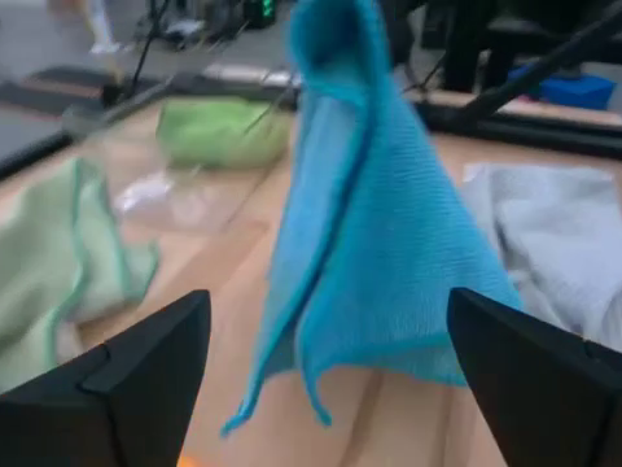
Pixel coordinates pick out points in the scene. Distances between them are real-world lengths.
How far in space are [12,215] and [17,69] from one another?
4157 mm

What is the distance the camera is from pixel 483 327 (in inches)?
3.58

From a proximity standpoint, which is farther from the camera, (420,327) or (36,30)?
(36,30)

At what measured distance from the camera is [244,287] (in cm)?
35.5

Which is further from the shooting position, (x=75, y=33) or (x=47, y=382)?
(x=75, y=33)

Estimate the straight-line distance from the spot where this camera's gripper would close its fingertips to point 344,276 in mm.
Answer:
47

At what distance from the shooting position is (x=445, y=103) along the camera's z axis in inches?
26.80

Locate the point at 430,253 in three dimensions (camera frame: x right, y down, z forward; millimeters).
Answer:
(45, 8, 161)

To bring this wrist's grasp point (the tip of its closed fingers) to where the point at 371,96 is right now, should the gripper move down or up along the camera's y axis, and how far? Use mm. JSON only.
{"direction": "up", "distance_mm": 64}

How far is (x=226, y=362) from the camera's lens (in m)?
0.294

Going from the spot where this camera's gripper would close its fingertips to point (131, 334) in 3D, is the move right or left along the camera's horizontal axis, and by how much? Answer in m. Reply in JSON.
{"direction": "left", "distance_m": 0.039}

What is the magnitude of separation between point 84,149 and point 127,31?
433.5 cm

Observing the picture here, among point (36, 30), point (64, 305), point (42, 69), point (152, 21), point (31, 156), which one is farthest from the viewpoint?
point (36, 30)

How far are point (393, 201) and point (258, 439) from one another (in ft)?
0.583

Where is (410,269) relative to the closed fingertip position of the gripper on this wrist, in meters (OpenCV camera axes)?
(0.032, -0.006, 0.053)

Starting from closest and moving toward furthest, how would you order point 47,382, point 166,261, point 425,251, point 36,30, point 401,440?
point 47,382 < point 425,251 < point 401,440 < point 166,261 < point 36,30

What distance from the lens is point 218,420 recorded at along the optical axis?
259mm

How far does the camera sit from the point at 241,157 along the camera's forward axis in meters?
0.512

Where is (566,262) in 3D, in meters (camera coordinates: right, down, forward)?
(0.202, 0.023, 0.337)

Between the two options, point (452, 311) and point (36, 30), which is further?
point (36, 30)

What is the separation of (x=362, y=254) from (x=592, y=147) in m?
0.524

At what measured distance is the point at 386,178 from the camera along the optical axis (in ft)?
0.490

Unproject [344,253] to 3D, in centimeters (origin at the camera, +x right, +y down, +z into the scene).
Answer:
(1.2, 0.7, 15.3)

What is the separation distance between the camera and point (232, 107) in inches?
21.52

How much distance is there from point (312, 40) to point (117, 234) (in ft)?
1.118

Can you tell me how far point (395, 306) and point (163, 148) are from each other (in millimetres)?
438

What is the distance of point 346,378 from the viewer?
0.935 ft
